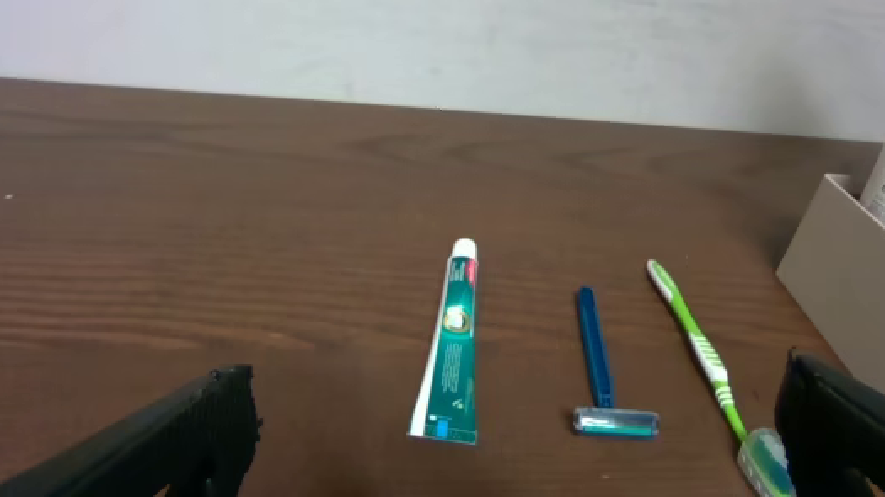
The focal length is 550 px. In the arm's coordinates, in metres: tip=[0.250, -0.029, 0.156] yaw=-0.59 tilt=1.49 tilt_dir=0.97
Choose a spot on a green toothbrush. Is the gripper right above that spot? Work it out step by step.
Green toothbrush: pixel (762, 460)
Spot straight below the gripper: below the image
Offset right in the image ≈ 0.150 m
Offset up in the image ≈ 0.097 m
Image right, in the arm's axes = (cos(yaw), sin(yaw)) = (cos(-0.59), sin(-0.59)) = (0.831, -0.556)
Image up, in the arm's axes = (-sin(yaw), cos(yaw)) = (0.556, 0.831)
Move = offset right × image right + offset up × image up = 0.150 × (0.831, -0.556) + 0.097 × (0.556, 0.831) = (0.179, -0.003) m
New position = tip + move = (0.250, -0.029) + (0.179, -0.003) = (0.429, -0.032) m
Length of the move = √(0.179² + (-0.003)²) = 0.179 m
Lined up (within 0.02 m)? 0.179 ≥ 0.02, so no
